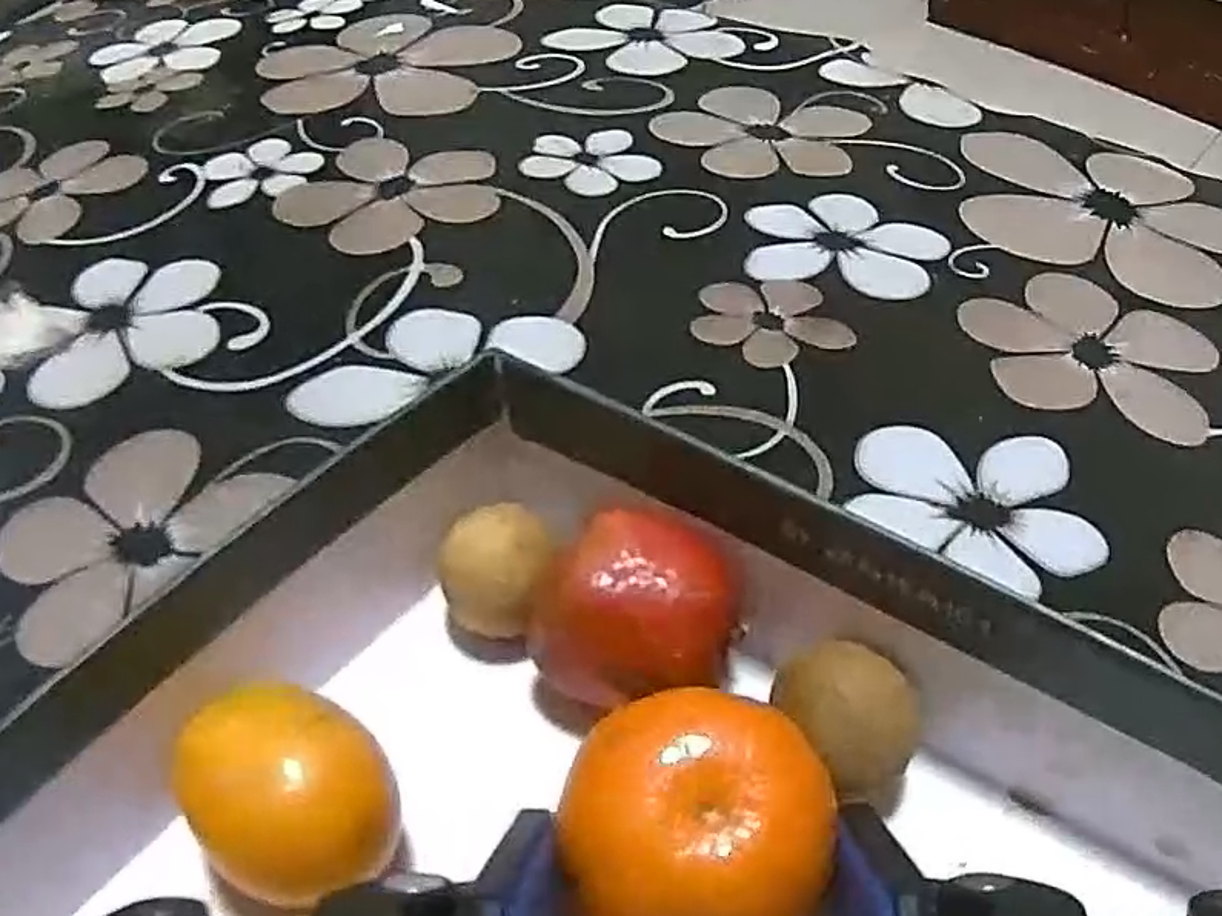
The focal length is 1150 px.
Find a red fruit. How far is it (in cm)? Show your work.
Position in the image: (640, 600)
Endpoints: (542, 588), (730, 637)
Size in pixels = sqrt((730 - 542)^2 + (637 - 588)^2) = 194 px
Physical size: about 3.1 cm
Distance = focal length * physical size / size in pixels = 1150 * 3.1 / 194 = 18.4 cm
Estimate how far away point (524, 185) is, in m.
0.33
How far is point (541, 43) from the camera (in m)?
0.41
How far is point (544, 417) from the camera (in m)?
0.20
